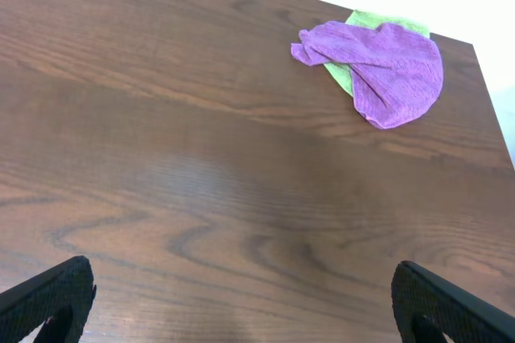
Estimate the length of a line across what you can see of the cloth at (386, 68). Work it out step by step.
Physical size ~ 23.7 cm
Edges: (331, 21), (429, 106)
Size in the image = sqrt((429 - 331)**2 + (106 - 21)**2) = 130 px
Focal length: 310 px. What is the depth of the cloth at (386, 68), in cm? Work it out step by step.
Distance = focal length * physical size / size in the image = 310 * 23.7 / 130 = 56.5 cm
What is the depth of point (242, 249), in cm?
39.5
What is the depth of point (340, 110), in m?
0.530
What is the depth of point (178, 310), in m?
0.351
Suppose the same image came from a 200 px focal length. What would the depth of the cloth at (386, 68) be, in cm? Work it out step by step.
Distance = focal length * physical size / size in the image = 200 * 23.7 / 130 = 36.5 cm
